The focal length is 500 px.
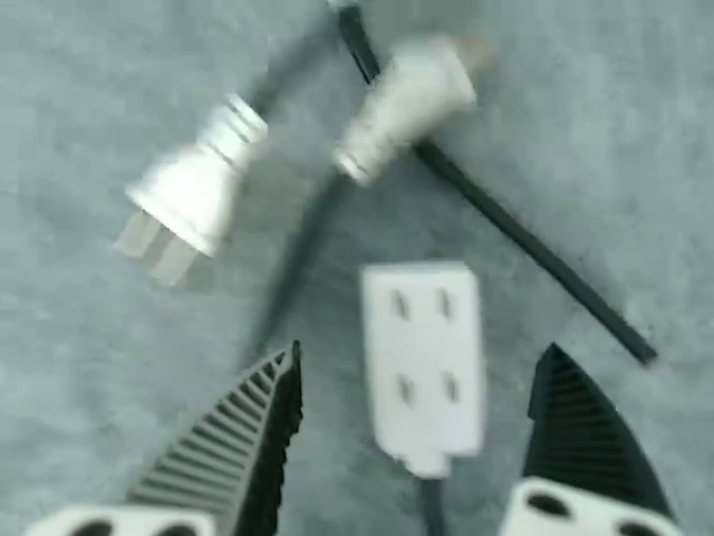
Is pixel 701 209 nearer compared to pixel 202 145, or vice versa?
pixel 202 145

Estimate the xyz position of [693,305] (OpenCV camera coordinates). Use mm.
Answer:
(105, 12, 156)

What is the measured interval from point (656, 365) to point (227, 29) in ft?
0.53

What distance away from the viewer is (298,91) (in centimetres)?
14.4

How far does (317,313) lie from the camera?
149 mm

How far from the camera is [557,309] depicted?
15.4 cm

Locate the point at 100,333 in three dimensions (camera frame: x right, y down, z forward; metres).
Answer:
(-0.073, 0.019, 0.145)

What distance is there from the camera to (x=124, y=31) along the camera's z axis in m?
0.14

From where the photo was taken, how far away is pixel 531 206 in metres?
0.15

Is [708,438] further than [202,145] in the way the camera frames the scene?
Yes

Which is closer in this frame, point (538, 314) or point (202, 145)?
point (202, 145)

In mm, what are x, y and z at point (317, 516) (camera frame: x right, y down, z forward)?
(-11, 75, 153)

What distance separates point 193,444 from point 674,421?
0.15 m

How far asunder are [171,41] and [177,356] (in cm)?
8.9

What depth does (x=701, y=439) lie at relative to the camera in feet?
0.52

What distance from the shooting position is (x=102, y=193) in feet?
0.47

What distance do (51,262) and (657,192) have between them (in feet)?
0.59

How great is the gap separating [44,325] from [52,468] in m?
0.04

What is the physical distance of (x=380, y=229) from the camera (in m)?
0.15

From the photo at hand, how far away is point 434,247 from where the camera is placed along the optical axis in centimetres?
15.0
